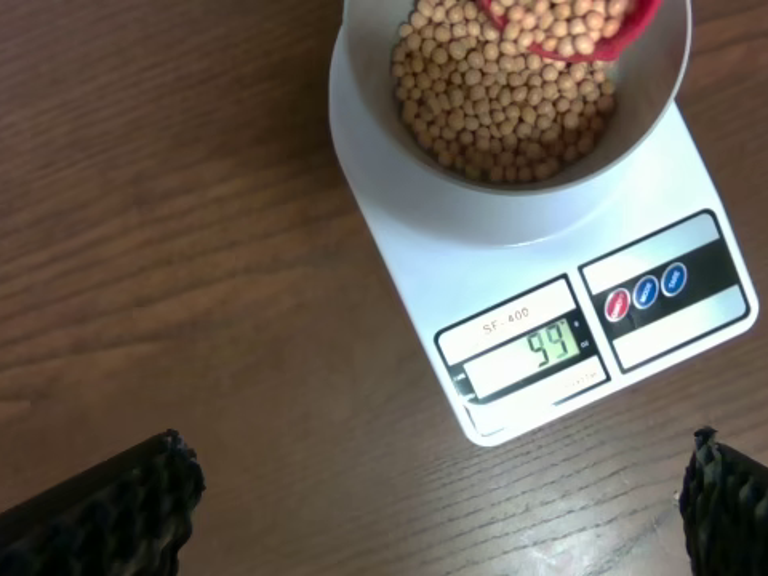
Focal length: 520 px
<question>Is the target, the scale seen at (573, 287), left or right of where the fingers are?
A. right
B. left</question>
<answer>A.</answer>
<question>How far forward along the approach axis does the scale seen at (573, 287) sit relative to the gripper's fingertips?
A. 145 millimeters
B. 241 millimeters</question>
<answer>A.</answer>
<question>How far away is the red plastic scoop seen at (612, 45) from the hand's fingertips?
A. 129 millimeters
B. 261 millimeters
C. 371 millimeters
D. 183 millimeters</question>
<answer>D.</answer>
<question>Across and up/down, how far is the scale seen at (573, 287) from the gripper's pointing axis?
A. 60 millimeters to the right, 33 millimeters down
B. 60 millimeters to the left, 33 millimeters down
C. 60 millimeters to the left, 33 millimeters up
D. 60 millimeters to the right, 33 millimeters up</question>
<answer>A.</answer>
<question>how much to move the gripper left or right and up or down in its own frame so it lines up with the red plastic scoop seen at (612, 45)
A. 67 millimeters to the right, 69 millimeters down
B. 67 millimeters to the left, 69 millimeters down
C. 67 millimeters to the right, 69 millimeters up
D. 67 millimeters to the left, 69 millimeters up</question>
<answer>C.</answer>
